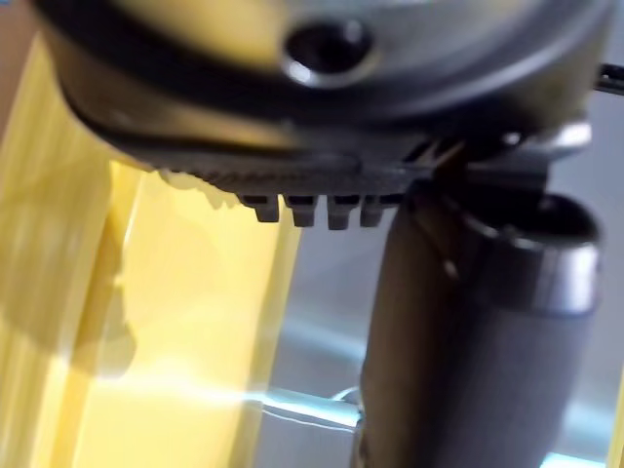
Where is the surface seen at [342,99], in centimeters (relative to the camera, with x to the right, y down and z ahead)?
(0.3, -2.3, 4.6)

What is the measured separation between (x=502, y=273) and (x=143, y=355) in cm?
16.3

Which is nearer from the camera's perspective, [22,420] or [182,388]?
[22,420]

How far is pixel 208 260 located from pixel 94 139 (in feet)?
0.306

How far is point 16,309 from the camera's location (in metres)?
0.109

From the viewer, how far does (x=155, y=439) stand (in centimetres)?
17.2

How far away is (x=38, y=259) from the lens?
109 millimetres

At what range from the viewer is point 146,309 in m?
0.140

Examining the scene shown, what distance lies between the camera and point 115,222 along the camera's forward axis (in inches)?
4.48

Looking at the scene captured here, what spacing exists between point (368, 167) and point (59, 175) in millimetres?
117

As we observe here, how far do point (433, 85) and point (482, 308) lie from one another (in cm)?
3.5

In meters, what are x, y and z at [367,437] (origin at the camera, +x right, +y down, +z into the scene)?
(0.011, 0.049, 0.076)

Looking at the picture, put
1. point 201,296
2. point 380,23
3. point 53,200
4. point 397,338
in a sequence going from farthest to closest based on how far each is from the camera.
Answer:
point 201,296
point 53,200
point 397,338
point 380,23

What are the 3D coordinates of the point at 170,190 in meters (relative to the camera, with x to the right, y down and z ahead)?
(-0.073, -0.027, 0.138)

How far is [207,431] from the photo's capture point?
0.806 ft

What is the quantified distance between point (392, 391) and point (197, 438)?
234 mm

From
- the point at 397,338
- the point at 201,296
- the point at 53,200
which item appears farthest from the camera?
the point at 201,296

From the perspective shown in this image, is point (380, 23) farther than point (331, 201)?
No

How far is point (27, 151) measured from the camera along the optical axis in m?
0.108

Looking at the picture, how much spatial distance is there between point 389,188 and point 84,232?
111 millimetres

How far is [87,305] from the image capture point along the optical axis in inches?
4.46

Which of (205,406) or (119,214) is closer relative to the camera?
(119,214)

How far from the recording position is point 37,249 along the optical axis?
0.356ft
